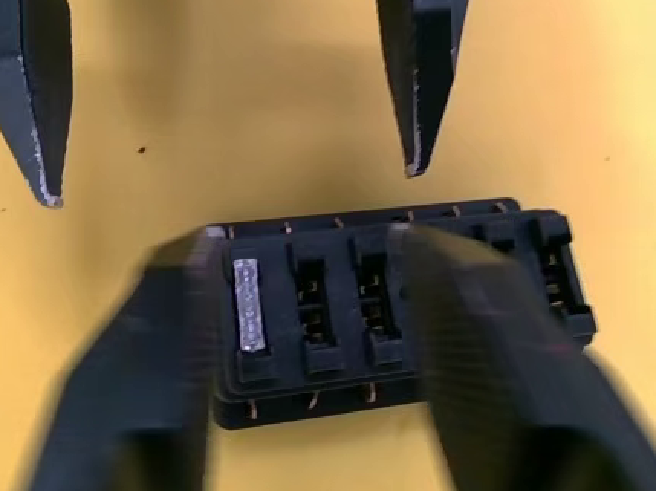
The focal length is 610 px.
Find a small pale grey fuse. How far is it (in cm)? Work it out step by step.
Location: (246, 266)
Edge pixels: (245, 258), (253, 353)
Span in the image = sqrt((253 - 245)**2 + (353 - 258)**2) = 95 px
True span ~ 2.0 cm
Depth = focal length * true span / span in the image = 610 * 2.0 / 95 = 12.8 cm
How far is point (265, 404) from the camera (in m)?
0.14
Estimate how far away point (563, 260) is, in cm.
14.9
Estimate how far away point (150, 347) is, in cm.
6.6
